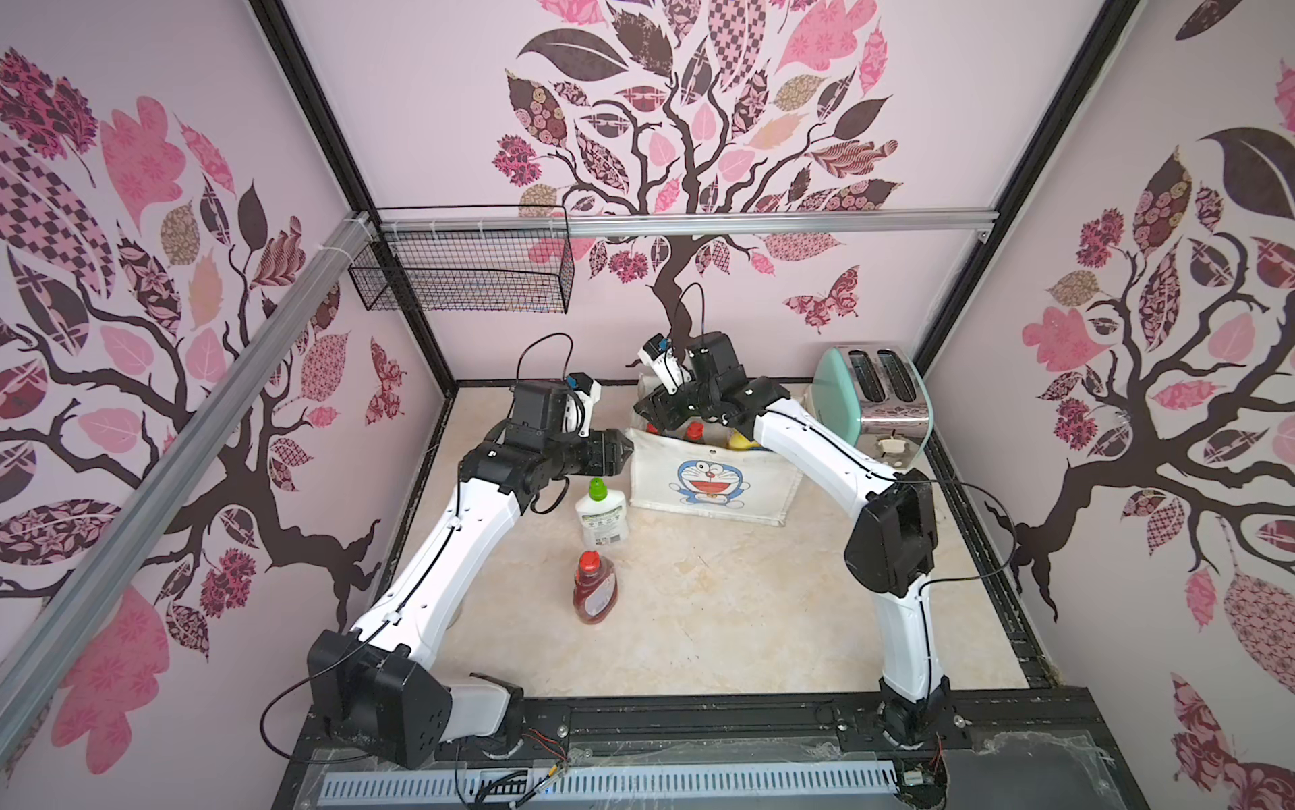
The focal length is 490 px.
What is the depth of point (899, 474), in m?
0.555
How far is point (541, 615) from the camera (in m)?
0.879
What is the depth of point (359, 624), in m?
0.418
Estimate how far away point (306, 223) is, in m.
0.769
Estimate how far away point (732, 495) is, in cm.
92.1
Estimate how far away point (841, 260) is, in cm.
105.0
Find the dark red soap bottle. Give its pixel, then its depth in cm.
(595, 588), 77.4 cm
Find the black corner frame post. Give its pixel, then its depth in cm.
(365, 204), 88.9 cm
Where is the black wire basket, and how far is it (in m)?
(521, 252), 0.959 m
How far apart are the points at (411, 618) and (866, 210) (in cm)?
100.6
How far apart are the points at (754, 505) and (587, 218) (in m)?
0.644
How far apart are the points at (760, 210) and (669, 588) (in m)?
0.746
